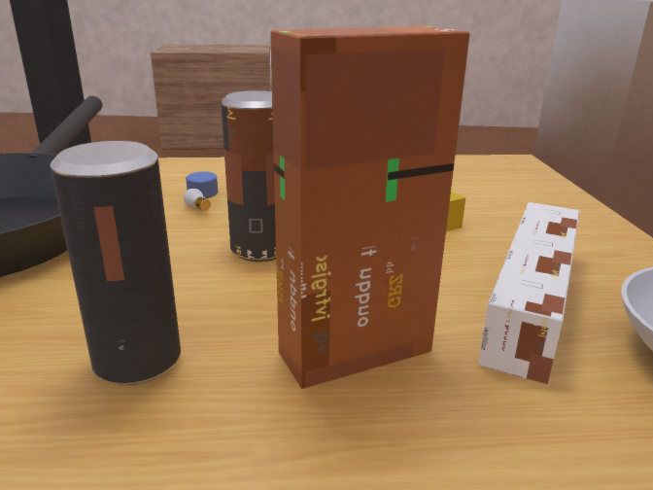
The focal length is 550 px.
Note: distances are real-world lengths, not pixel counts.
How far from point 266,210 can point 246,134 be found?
6.3 centimetres

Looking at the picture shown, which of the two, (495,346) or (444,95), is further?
(495,346)

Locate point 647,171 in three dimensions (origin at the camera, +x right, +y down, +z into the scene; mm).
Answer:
(790, -181, 1370)

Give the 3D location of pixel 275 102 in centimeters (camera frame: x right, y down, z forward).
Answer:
(-2.6, -7.2, 28.0)

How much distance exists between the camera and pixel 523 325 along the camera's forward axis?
322 mm

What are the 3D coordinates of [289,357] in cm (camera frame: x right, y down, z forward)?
(-2.3, 6.8, 33.3)

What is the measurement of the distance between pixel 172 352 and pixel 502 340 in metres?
0.20

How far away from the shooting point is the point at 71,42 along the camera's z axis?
1.84 m

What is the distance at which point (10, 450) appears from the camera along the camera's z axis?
10.86 inches

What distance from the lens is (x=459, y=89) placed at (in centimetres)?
28.4

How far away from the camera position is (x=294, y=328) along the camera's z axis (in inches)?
12.33

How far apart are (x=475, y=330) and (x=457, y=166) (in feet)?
1.24

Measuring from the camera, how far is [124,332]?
11.90 inches

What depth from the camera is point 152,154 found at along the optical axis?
288 mm

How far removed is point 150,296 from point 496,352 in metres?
0.21

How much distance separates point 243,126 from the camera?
0.41 metres

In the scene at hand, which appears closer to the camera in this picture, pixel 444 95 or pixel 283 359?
pixel 444 95

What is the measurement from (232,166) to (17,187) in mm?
299

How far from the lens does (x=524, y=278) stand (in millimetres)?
353

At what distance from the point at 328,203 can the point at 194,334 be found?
0.497 ft
